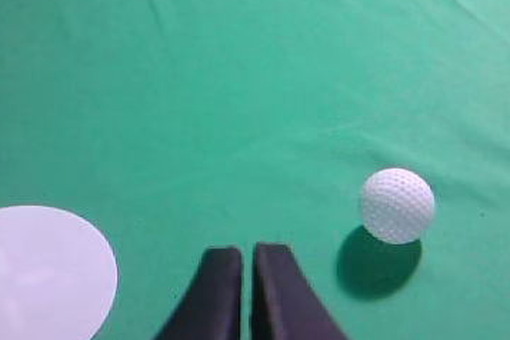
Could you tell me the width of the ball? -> about 0.037 meters
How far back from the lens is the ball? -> about 0.361 meters
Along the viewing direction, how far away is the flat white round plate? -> about 0.387 meters
